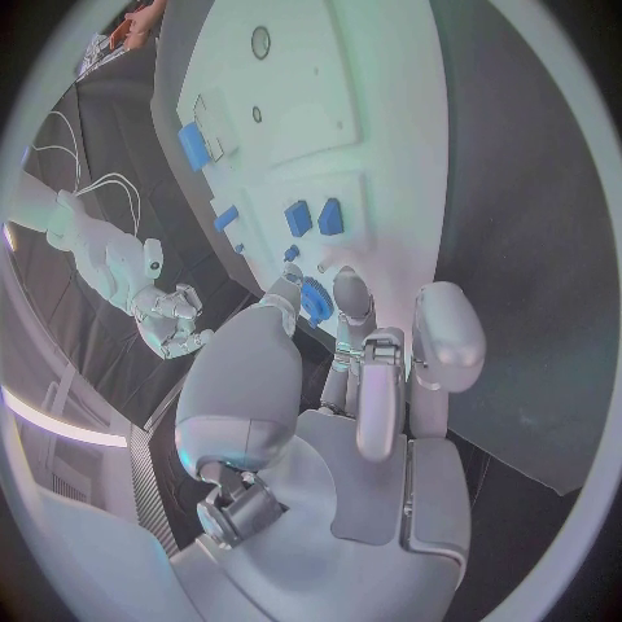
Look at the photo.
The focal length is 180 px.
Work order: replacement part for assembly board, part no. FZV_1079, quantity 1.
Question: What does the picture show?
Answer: A wide-angle view of a robotic hand working with blue parts on a pale table, with another robotic arm to the left.

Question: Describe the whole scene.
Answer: A robotic hand with grey fingers reaches over a pale table holding several blue parts on light-coloured boards. Another white robotic arm and hand is on the left, with thin white cables nearby. Dark material surrounds the table, and a bright strip of light shows at the lower left.

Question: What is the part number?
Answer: The part number is FZV_1079.

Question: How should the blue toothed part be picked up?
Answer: Grip it gently by its opposite sides, keeping pressure off the teeth.

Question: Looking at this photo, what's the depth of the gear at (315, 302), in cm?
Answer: 23.4

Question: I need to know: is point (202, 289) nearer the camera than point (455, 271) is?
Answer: No.

